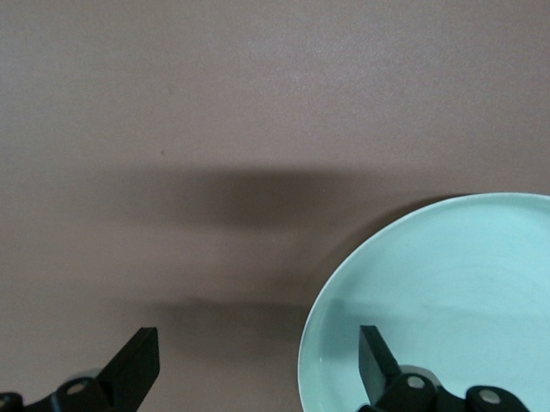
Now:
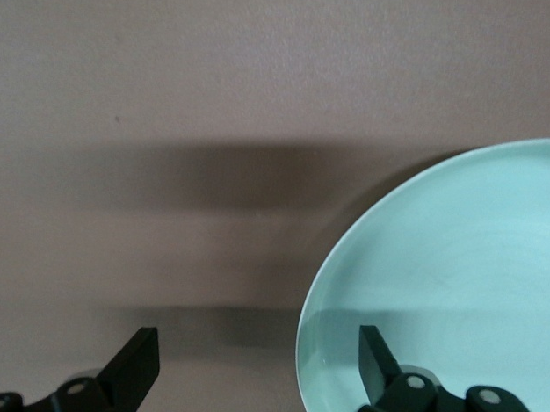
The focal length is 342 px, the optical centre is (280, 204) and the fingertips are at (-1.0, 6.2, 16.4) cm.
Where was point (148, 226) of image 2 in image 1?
[173, 239]
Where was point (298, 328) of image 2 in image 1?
[302, 335]
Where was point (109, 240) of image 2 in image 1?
[136, 249]
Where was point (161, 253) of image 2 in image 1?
[181, 262]
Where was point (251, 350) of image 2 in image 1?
[257, 349]
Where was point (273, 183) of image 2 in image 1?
[288, 211]
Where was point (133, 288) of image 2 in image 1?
[152, 291]
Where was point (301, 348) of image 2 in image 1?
[304, 351]
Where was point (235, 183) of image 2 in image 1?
[254, 209]
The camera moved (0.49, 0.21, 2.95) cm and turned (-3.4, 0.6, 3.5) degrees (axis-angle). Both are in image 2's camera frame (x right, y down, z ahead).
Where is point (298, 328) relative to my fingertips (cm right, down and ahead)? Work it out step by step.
In image 1: (302, 335)
Lens distortion: small
With the camera's turn undone = (302, 335) rotated by (3.4, -0.6, -3.5) degrees = (305, 311)
Disparity in y = 311 - 328 = -17 px
Pixels from centre = 311 - 204 = 107 px
Depth = (focal length * move down - pixels from centre * move ahead) / disparity = (342 * 0.21 - 107 * 2.95) / (-17) = (71.82 - 315.65) / (-17) = -243.83 / (-17) = 14.3 cm
Right of the camera = (x - centre x) * depth / focal length = (298 - 280) * 14.3 / 342 = 0.8 cm
Down from the camera = (y - centre y) * depth / focal length = (328 - 204) * 14.3 / 342 = 5.2 cm
Offset = (right, down, depth) - fingertips = (0.8, 5.2, 14.3) - (-1.0, 6.2, 16.4) = (1.8, -1.0, -2.1) cm
If I closed now, would that point be between the fingertips? maybe
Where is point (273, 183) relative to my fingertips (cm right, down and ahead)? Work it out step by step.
In image 1: (288, 211)
Lens distortion: small
With the camera's turn undone = (288, 211) rotated by (3.4, -0.6, -3.5) degrees = (284, 190)
Disparity in x = 284 - 273 = 11 px
Pixels from centre = 284 - 280 = 4 px
Depth = (focal length * move right - pixels from centre * move ahead) / disparity = (342 * 0.49 - 4 * 2.95) / 11 = (167.58 - 11.8) / 11 = 155.78 / 11 = 14.2 cm
Right of the camera = (x - centre x) * depth / focal length = (273 - 280) * 14.2 / 342 = -0.3 cm
Down from the camera = (y - centre y) * depth / focal length = (183 - 204) * 14.2 / 342 = -0.9 cm
Offset = (right, down, depth) - fingertips = (-0.3, -0.9, 14.2) - (-1.0, 6.2, 16.4) = (0.7, -7.1, -2.2) cm
If I closed now, would that point be between the fingertips? no
